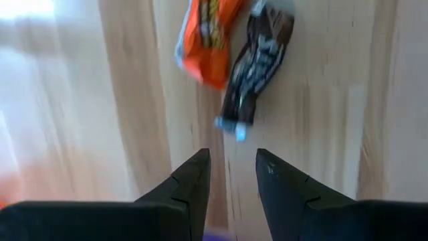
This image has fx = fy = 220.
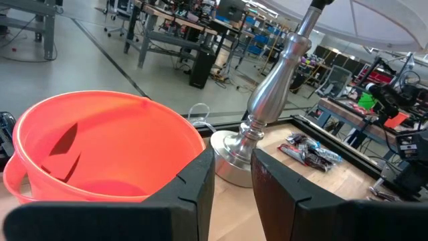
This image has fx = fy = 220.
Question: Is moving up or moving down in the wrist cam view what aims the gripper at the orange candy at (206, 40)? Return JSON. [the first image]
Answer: {"estimate": "up"}

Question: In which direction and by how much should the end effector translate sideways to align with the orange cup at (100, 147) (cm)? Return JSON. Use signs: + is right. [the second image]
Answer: {"right_cm": -14.3}

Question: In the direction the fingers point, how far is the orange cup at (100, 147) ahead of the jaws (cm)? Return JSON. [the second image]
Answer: {"estimate_cm": 12.6}

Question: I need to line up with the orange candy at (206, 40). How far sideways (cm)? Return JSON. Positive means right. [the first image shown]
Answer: {"right_cm": -1.6}

